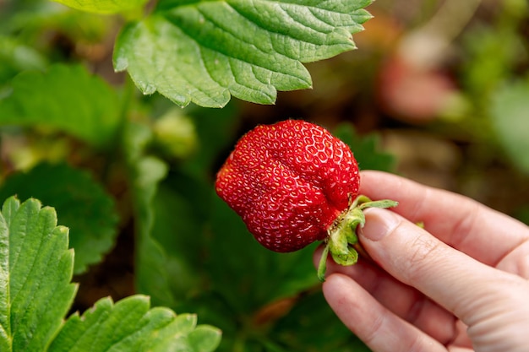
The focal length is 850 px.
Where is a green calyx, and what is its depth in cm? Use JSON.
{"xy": [348, 234], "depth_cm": 25.5}
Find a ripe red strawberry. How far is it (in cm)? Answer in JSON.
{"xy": [297, 189], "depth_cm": 24.9}
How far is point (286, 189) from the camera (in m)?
0.249
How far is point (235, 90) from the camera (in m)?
0.259
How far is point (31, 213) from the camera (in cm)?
24.8
